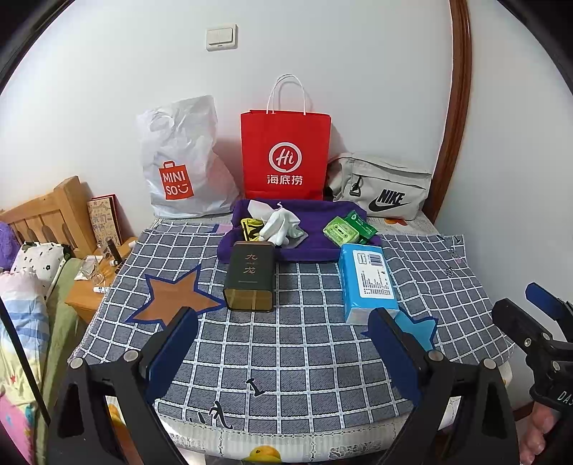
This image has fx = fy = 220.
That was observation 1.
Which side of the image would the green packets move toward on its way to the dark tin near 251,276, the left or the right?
Left
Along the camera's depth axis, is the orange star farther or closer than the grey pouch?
Closer
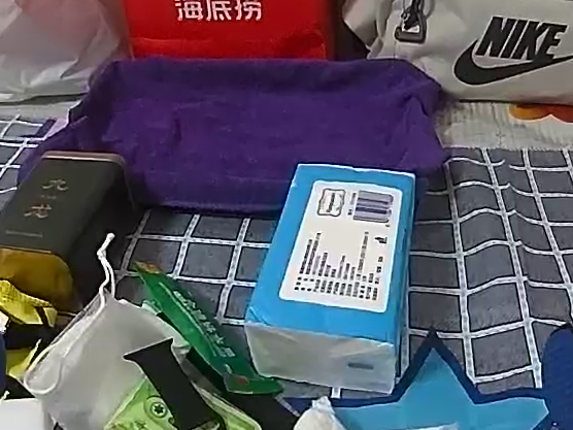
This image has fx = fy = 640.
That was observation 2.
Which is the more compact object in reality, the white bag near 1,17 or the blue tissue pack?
The blue tissue pack
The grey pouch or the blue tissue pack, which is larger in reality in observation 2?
The grey pouch
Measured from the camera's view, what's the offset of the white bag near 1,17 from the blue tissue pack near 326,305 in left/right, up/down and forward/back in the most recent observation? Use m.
Left: 0.316 m, then up: 0.225 m, then forward: 0.249 m
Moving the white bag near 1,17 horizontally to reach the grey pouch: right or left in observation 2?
Right
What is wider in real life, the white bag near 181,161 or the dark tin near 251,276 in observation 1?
The white bag
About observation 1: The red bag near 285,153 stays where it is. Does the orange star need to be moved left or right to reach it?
Right
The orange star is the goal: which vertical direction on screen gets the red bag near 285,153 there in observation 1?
Down
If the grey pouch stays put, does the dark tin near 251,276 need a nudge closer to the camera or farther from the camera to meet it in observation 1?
Farther
